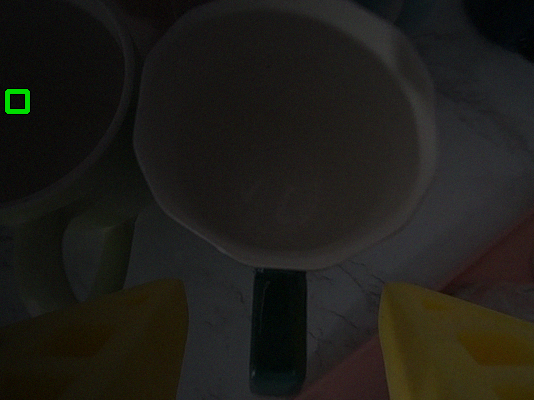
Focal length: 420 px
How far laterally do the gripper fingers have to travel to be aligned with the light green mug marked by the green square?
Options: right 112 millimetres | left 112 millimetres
left 112 millimetres
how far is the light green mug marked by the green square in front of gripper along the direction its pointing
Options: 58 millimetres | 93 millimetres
93 millimetres
